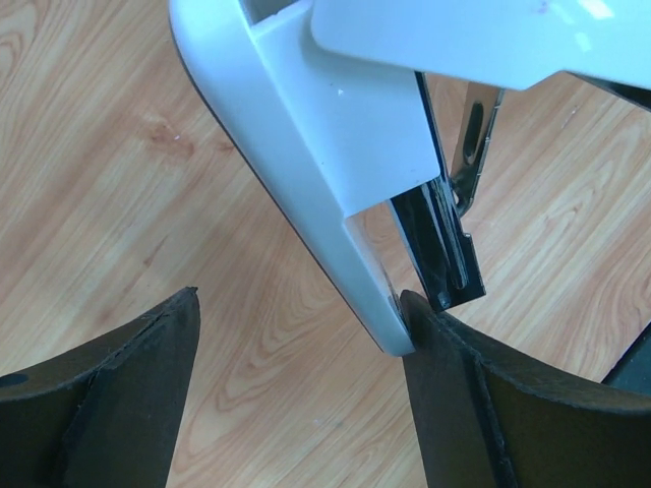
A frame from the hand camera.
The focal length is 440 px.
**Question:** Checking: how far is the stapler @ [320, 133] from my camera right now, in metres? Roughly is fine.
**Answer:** Estimated at 0.07 m.

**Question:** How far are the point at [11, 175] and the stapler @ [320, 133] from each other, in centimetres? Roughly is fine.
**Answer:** ~23 cm

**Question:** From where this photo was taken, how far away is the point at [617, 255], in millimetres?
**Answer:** Around 266 mm.

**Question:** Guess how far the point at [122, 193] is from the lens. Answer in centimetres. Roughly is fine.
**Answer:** The point at [122, 193] sits about 23 cm away.

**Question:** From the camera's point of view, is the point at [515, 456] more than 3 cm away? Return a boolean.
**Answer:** true

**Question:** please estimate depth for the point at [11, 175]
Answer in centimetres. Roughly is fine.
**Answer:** That's 23 cm.

